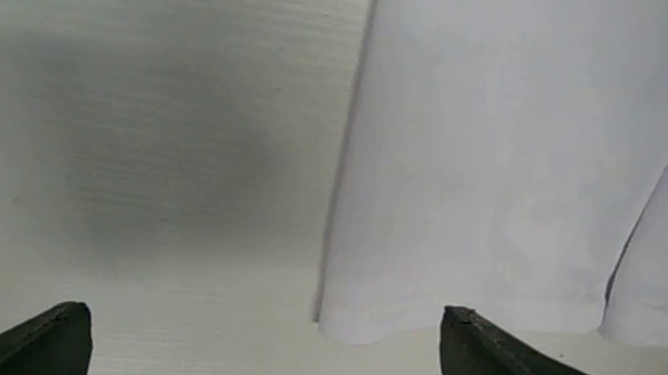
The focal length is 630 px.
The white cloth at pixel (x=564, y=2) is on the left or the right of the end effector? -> Right.
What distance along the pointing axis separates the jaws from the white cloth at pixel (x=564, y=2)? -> 11.5 cm.
